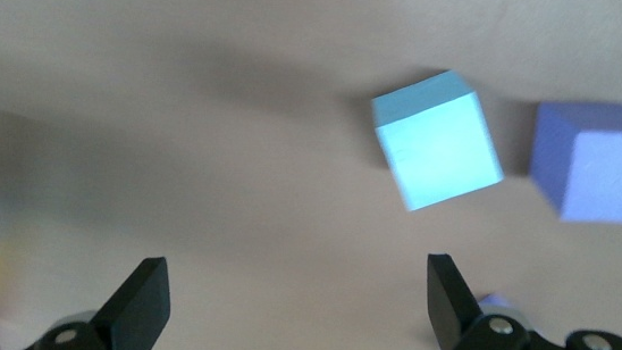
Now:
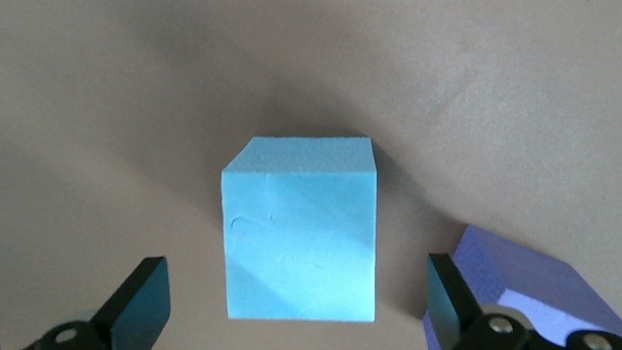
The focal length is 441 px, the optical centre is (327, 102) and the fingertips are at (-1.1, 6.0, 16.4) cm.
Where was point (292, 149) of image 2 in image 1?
[408, 97]
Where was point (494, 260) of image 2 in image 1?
[564, 120]
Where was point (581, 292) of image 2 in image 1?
out of view
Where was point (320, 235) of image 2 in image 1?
[451, 143]
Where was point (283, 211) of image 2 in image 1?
[424, 137]
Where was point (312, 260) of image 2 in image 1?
[450, 160]
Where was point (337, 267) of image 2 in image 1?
[466, 159]
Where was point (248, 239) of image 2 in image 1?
[409, 161]
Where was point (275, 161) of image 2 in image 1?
[403, 109]
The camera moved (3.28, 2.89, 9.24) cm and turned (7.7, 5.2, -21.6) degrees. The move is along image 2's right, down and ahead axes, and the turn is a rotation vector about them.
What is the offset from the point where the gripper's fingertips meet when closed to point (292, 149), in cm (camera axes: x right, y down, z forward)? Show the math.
Match in image 1: (408, 97)
Lens distortion: small
With the camera's turn undone = (408, 97) rotated by (-7.7, -5.2, 21.6) degrees = (354, 178)
Shift in x = 354 - 292 = 62 px
Pixels from centre = 354 - 327 = 27 px
Depth = (focal length * move right - pixels from centre * move ahead) / shift = (441 * 3.28 - 27 * 9.24) / 62 = (1446.48 - 249.48) / 62 = 1197 / 62 = 19.3 cm
Right of the camera = (x - centre x) * depth / focal length = (292 - 327) * 19.3 / 441 = -1.5 cm
Down from the camera = (y - centre y) * depth / focal length = (149 - 102) * 19.3 / 441 = 2.1 cm
From the fingertips = (right, down, depth) - fingertips = (-1.5, 2.1, 19.3) - (-1.1, 6.0, 16.4) = (-0.4, -3.9, 2.9) cm
Between the fingers? no
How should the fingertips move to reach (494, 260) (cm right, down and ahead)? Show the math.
Match in image 1: (564, 120)
Lens distortion: small
With the camera's turn undone = (564, 120) rotated by (-7.7, -5.2, 21.6) degrees = (488, 255)
Shift in x = 488 - 494 = -6 px, too small to triangulate
Estimated depth ~ 19.0 cm
Right of the camera = (x - centre x) * depth / focal length = (494 - 327) * 19.0 / 441 = 7.2 cm
Down from the camera = (y - centre y) * depth / focal length = (260 - 102) * 19.0 / 441 = 6.8 cm
From the fingertips = (right, down, depth) - fingertips = (7.2, 6.8, 19.0) - (-1.1, 6.0, 16.4) = (8.3, 0.8, 2.6) cm
Between the fingers? no
